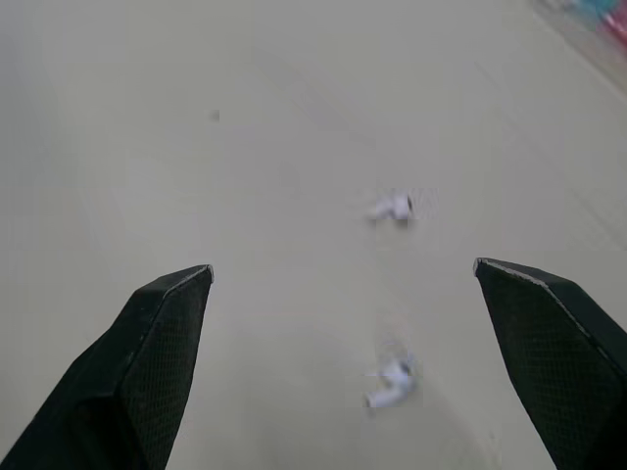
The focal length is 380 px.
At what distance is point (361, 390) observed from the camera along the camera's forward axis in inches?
7.43

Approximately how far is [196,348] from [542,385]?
76 millimetres

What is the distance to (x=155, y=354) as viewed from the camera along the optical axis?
0.067 meters

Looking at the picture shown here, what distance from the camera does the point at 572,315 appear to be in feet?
0.218

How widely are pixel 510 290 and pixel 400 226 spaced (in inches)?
6.26

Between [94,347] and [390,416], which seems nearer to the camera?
[94,347]

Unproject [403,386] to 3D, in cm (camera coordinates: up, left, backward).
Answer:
(-7.6, -4.5, -19.4)

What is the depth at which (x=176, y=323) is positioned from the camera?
7.7cm

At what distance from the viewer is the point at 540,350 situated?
0.246 feet

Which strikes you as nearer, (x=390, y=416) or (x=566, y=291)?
(x=566, y=291)

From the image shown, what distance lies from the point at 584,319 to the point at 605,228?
275 mm

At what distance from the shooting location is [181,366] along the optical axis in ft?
0.261

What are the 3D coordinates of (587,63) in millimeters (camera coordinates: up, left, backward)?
(178, -278, -386)

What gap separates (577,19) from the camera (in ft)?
1.350

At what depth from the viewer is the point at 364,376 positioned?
193mm

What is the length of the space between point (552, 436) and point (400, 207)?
0.622ft

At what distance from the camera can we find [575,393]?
0.213 feet

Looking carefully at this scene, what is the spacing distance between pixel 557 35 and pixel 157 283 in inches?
19.06

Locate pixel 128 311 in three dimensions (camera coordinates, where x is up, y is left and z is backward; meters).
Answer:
(-0.014, 0.034, -0.070)

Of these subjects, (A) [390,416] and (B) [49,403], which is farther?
(A) [390,416]

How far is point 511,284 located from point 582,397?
1.10 inches
